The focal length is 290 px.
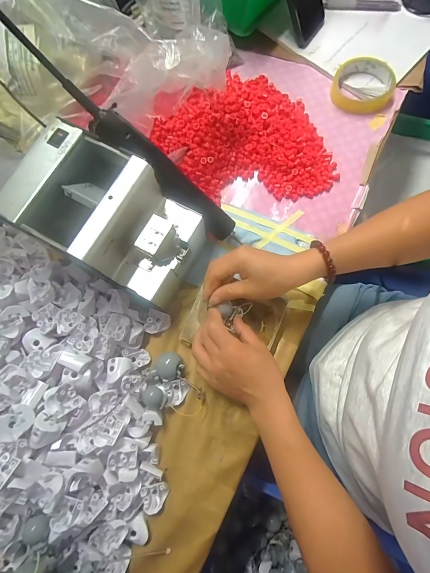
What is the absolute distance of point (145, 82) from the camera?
1.177 feet

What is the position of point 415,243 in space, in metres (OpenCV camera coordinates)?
(0.213, -0.045, 0.304)

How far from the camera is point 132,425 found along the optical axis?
36.0cm

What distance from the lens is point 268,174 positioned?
453 mm

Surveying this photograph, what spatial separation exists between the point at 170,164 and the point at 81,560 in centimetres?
48.5

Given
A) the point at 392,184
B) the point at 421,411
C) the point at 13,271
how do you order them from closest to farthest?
the point at 421,411 < the point at 13,271 < the point at 392,184

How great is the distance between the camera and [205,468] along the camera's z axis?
1.170 ft

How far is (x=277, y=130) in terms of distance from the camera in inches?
17.71

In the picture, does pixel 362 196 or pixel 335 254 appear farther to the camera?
pixel 362 196

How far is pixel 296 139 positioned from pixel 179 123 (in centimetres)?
18.0

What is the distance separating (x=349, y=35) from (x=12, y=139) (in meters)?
0.604

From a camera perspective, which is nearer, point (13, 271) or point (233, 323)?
point (233, 323)

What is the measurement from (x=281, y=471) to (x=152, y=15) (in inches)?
27.19

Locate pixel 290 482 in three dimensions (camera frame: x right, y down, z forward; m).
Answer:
(0.073, 0.189, 0.271)

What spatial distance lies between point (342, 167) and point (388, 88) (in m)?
0.161

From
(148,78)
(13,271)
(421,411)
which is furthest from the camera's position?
(13,271)

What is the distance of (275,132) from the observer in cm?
44.8

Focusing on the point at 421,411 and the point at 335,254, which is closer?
the point at 421,411

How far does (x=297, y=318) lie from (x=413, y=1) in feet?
1.950

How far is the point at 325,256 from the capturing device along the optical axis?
311mm

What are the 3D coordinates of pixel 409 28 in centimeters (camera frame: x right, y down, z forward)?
(34.8, -45.9, 52.6)

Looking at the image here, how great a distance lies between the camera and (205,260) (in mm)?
443

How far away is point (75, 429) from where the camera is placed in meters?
0.343
